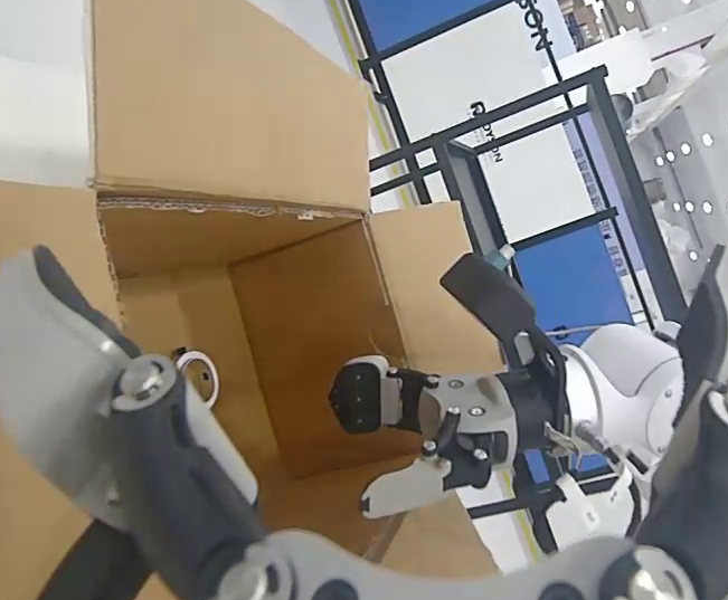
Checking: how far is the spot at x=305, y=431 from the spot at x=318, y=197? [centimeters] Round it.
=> ~24 centimeters
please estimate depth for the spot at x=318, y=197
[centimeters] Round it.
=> ~37 centimeters
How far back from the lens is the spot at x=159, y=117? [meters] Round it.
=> ~0.24 meters
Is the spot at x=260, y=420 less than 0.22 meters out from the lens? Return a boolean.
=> false
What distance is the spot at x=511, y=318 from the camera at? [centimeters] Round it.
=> ~31 centimeters
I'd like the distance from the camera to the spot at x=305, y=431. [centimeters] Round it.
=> ~53 centimeters
